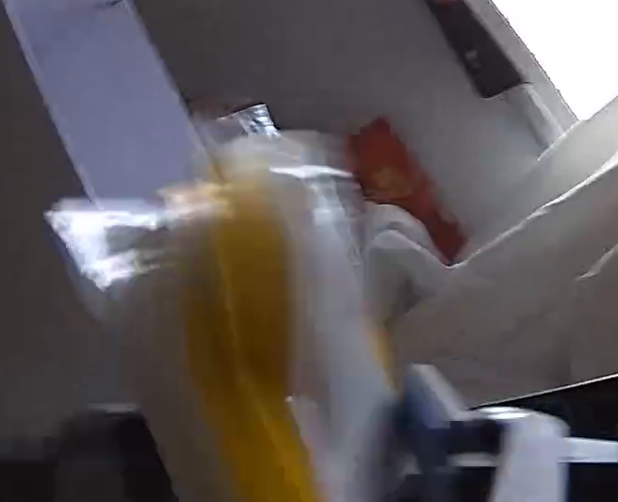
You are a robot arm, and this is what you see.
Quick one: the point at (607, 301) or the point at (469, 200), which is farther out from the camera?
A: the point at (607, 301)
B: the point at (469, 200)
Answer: B
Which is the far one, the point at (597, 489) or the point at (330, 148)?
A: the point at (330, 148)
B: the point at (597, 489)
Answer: A
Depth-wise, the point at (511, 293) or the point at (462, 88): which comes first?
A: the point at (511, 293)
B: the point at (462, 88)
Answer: A
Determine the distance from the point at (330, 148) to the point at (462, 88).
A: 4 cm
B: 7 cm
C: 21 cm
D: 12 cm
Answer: C
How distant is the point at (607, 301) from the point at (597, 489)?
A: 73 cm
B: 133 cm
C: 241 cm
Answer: A
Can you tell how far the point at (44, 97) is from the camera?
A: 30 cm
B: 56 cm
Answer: A
